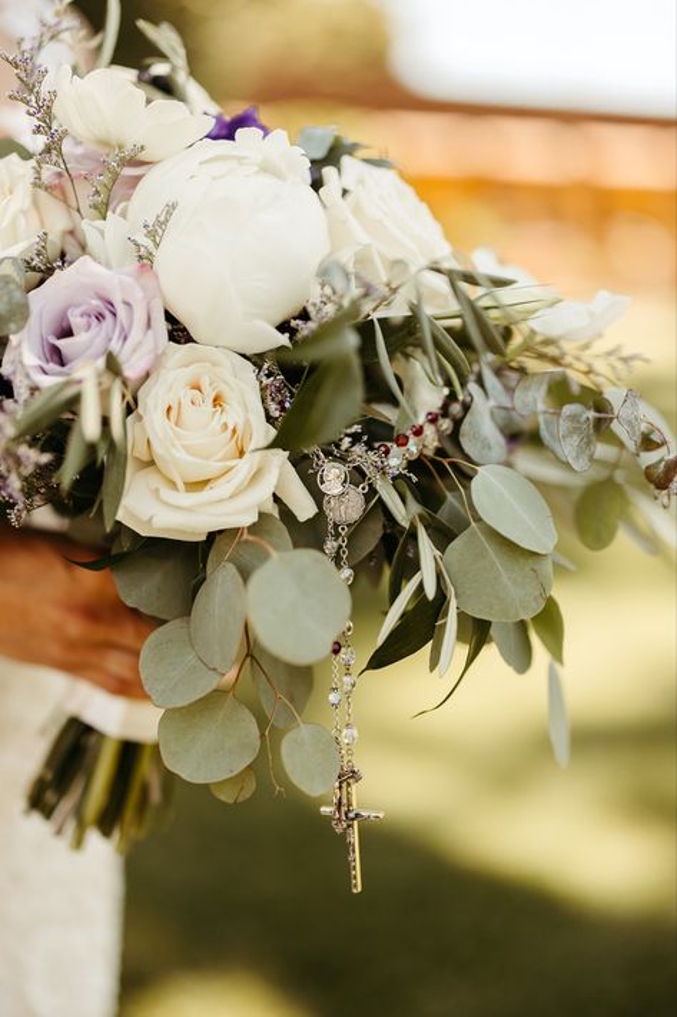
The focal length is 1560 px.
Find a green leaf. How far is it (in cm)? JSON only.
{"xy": [298, 606], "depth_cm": 54.5}
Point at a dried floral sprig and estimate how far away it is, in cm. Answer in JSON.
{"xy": [109, 178], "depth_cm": 61.9}
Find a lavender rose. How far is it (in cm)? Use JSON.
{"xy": [90, 323], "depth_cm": 58.2}
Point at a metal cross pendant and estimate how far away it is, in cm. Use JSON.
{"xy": [349, 820], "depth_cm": 65.4}
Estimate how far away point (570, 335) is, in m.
0.697
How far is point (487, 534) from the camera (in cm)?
62.7
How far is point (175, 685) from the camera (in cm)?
59.7
